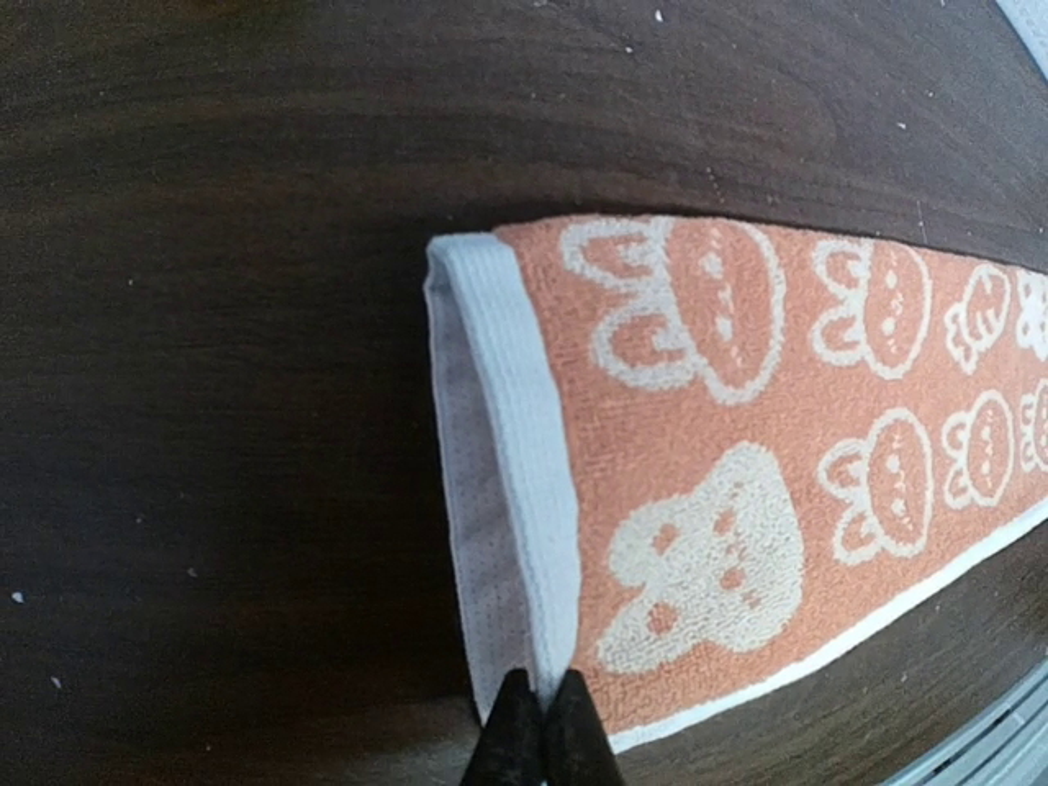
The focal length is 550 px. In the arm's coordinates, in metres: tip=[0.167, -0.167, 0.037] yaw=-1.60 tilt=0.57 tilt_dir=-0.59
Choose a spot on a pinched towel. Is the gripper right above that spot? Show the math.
Pinched towel: at (729, 438)
Spot straight below the gripper: (513, 654)
Offset right in the picture ~ 0.054 m
Offset up in the picture ~ 0.048 m
Picture right, in the arm's axes = (cos(yaw), sin(yaw)) = (cos(-1.60), sin(-1.60)) = (-0.029, -1.000)
Picture up, in the arm's axes = (-sin(yaw), cos(yaw)) = (1.000, -0.029)
Move = offset right * picture right + offset up * picture up = 0.054 * (-0.029, -1.000) + 0.048 * (1.000, -0.029) = (0.046, -0.055) m
New position = tip + move = (0.167, -0.167) + (0.046, -0.055) = (0.213, -0.222) m
Distance to move = sqrt(0.046**2 + (-0.055)**2) = 0.072 m
Lined up (within 0.02 m)? 0.072 >= 0.02, so no
